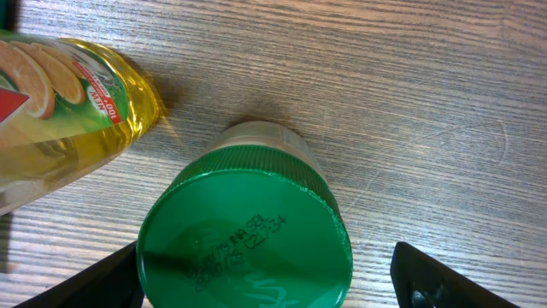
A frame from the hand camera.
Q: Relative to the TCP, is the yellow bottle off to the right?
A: no
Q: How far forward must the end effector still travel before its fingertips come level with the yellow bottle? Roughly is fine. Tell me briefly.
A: It's 25 mm.
